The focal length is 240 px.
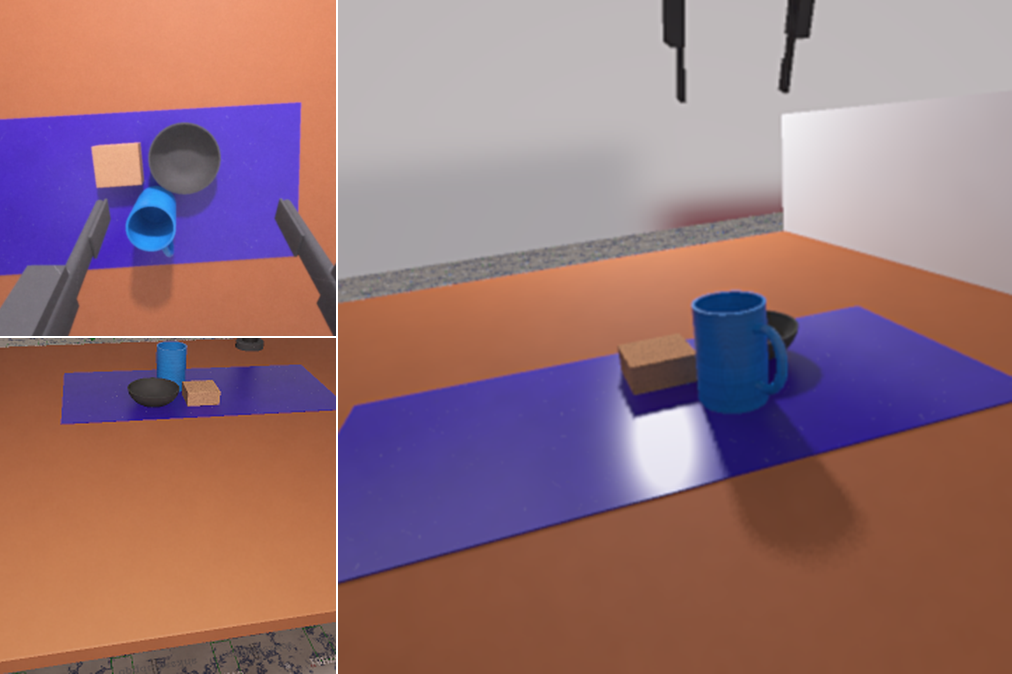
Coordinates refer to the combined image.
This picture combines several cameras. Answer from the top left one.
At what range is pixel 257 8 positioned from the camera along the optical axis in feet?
1.298

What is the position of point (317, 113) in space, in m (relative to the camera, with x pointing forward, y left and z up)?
(0.422, -0.277, 0.099)

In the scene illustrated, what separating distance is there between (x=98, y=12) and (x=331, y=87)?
429 millimetres

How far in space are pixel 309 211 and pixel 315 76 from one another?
0.836ft

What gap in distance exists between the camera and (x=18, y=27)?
16.48 inches

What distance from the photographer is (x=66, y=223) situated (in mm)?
476

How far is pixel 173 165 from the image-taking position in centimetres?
44.3

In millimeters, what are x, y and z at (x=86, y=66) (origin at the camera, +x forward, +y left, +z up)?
(425, 140, 177)

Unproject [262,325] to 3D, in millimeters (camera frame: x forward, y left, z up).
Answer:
(503, -205, -337)

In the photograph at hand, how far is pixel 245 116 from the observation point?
426mm

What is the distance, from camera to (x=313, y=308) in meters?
0.492

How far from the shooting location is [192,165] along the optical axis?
442mm

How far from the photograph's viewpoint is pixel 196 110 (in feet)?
1.405

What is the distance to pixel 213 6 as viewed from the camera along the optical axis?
0.398 metres
